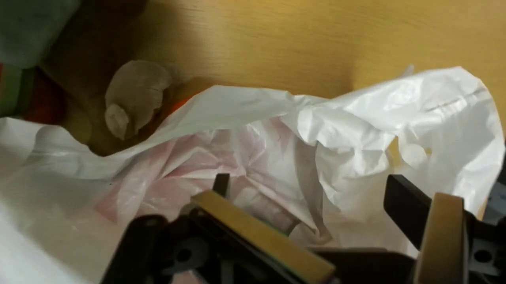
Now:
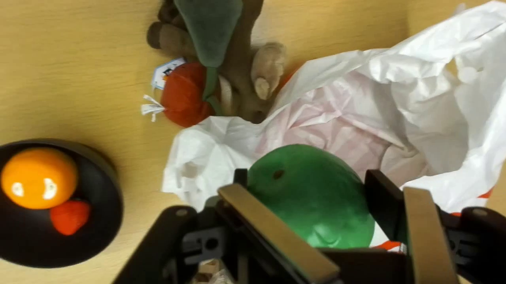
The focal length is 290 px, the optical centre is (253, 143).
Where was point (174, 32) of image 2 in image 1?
out of view
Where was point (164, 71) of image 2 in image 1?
out of view
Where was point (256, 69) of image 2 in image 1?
[115, 90]
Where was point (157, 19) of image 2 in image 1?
out of view
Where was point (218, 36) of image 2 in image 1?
[31, 16]
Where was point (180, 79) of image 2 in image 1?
out of view
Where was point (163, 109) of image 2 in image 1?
out of view
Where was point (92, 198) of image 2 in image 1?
out of view
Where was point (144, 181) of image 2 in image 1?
out of view
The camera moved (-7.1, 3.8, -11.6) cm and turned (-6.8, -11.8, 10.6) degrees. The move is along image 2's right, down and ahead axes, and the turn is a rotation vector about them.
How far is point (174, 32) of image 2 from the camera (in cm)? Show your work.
Same point in image 1: out of view, so can't triangulate
Estimated depth ≈ 33.8 cm
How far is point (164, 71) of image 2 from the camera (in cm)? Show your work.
Same point in image 1: out of view, so can't triangulate
Estimated depth ≈ 38.2 cm
